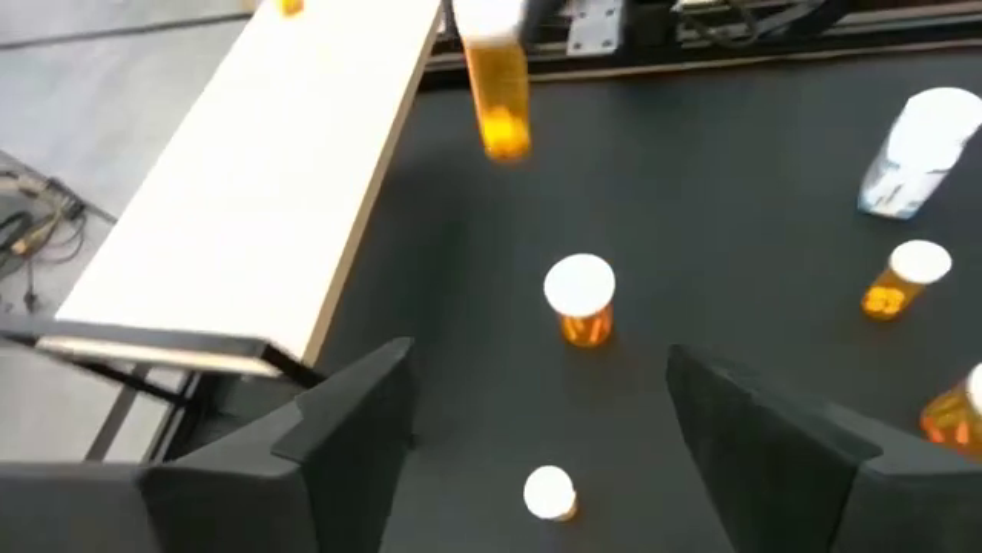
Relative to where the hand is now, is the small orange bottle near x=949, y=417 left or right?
Right
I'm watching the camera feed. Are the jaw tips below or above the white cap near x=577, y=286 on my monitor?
Below
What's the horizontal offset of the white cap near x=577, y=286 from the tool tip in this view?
Right: 1.7 inches
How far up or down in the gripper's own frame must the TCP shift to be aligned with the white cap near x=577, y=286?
Down: 2.4 inches
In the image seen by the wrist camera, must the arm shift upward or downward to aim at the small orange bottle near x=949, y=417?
Down
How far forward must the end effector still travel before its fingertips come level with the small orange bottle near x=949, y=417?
5.7 inches
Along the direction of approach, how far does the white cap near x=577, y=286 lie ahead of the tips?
8.5 inches
